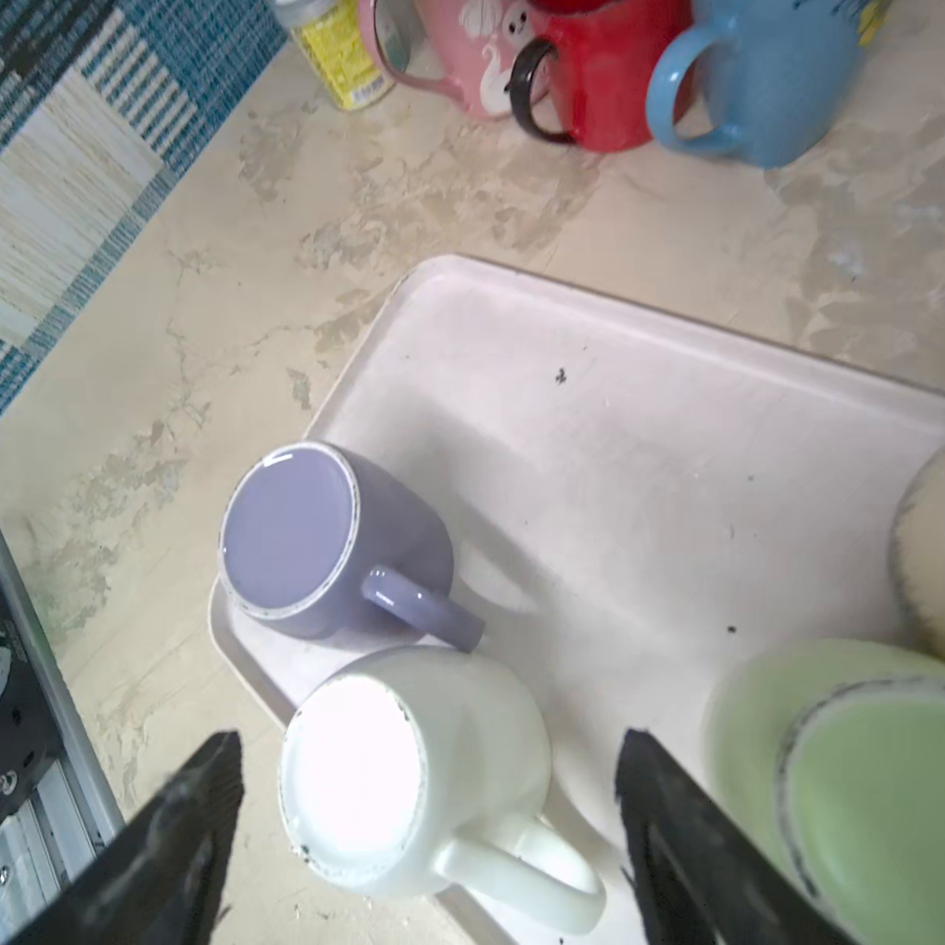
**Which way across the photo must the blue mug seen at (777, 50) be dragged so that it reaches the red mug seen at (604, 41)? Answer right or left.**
Left.

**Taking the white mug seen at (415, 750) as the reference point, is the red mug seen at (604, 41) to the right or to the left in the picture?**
Right.

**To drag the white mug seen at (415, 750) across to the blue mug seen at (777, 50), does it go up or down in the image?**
Up.

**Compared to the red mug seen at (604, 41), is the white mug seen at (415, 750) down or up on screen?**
Down.

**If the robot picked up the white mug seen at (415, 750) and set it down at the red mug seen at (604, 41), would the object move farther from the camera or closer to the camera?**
Farther.

